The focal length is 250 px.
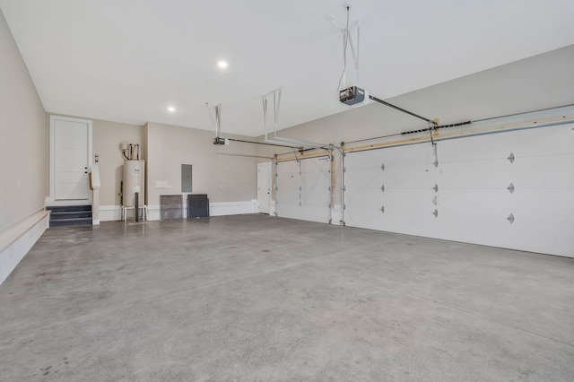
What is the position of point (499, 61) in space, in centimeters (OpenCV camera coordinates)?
(386, -236, 460)

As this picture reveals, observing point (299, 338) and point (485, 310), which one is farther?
point (485, 310)

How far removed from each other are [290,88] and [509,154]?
178 inches

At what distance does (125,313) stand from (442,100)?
660 centimetres

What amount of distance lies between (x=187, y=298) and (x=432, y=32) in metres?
4.81

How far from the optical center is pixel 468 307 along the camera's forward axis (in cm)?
244

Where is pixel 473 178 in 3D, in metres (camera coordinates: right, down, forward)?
(3.77, -0.24, 5.10)

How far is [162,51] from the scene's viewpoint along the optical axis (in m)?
4.19

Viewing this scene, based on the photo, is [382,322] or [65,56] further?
[65,56]

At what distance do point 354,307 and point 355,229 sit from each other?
4.76 meters

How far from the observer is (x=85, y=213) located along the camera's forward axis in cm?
777

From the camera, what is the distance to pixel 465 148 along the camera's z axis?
205 inches

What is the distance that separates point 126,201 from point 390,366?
348 inches

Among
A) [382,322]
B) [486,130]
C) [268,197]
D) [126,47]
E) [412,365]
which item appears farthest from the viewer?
[268,197]

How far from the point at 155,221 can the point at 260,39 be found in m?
7.07

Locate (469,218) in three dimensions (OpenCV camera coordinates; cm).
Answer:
(371, 56, 514)

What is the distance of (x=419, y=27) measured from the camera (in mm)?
3617

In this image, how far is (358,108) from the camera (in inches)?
283

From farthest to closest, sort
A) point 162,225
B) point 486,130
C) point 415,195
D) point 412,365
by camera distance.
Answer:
point 162,225, point 415,195, point 486,130, point 412,365

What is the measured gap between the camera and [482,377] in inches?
60.2

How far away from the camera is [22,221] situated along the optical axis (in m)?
4.58

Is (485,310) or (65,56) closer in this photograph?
(485,310)

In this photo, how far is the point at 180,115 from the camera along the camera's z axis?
7855 mm
